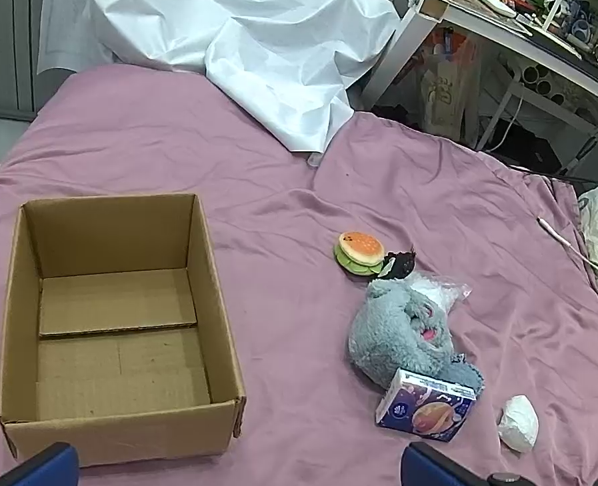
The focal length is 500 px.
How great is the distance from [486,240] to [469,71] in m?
0.592

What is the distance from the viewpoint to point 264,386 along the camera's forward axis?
1.344ft

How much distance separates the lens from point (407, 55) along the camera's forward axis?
851 mm

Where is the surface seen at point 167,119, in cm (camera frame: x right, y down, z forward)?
(-17.8, -17.6, 66.0)

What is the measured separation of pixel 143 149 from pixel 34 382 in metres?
0.347

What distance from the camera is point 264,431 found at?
0.380 metres

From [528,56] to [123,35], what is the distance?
67.0 centimetres

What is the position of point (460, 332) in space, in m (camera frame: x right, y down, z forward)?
(0.165, 0.085, 0.479)

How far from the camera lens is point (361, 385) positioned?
431mm

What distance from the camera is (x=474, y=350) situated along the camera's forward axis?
471mm

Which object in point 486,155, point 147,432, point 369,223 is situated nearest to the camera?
point 147,432

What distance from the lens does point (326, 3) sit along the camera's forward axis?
830mm

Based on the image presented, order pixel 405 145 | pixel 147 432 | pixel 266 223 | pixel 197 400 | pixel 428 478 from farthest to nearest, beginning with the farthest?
pixel 405 145
pixel 266 223
pixel 197 400
pixel 147 432
pixel 428 478

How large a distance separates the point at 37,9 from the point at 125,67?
704 mm

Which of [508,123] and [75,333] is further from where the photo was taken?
[508,123]

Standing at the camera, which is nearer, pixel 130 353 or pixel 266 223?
pixel 130 353

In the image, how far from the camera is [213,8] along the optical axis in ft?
2.747

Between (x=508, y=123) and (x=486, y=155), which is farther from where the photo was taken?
(x=508, y=123)

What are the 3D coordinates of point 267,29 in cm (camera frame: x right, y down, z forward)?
(-4.7, -38.5, 83.2)

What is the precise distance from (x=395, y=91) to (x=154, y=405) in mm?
992

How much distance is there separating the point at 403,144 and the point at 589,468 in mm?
526

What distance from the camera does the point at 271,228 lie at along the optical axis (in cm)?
55.1

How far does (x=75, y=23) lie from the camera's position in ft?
2.667
